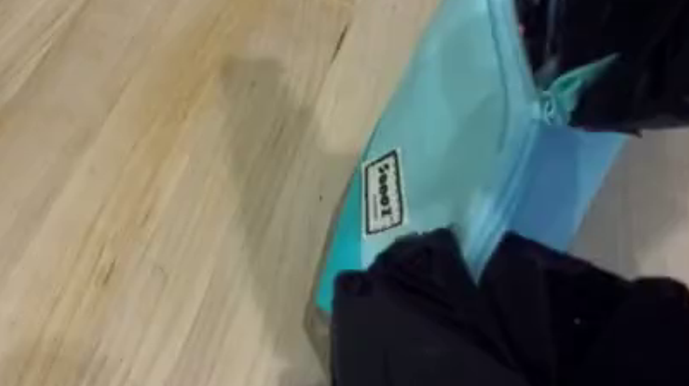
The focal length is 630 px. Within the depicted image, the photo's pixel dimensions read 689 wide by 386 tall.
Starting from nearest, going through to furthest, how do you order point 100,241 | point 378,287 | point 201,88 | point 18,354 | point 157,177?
1. point 378,287
2. point 18,354
3. point 100,241
4. point 157,177
5. point 201,88

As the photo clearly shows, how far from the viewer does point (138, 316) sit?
9.71 inches

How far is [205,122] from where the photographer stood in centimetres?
30.2

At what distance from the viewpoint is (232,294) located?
0.258 metres

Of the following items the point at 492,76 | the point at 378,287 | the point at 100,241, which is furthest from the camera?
the point at 100,241

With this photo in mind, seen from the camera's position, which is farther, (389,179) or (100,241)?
(100,241)

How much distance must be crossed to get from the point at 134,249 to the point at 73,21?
14.1cm

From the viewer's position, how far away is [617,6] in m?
0.195

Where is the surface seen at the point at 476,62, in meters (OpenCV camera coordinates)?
(0.045, -0.044, 0.215)

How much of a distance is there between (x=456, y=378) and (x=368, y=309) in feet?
0.100

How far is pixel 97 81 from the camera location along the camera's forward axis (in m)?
0.305

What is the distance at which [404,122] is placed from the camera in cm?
23.1

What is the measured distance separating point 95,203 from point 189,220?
0.042m

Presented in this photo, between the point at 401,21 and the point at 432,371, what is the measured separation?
0.271 metres

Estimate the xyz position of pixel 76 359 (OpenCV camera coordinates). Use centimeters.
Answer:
(-10.2, 6.3, 23.4)

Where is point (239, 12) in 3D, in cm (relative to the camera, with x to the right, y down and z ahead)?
(-5.8, -10.0, 34.5)

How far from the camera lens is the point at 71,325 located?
24.0cm

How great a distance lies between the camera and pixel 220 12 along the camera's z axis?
343 mm

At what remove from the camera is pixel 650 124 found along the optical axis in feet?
0.615

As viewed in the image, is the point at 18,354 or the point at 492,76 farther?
the point at 18,354

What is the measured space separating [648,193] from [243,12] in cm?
23.2

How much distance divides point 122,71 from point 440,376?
9.80 inches

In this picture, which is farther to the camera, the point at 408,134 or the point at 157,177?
the point at 157,177
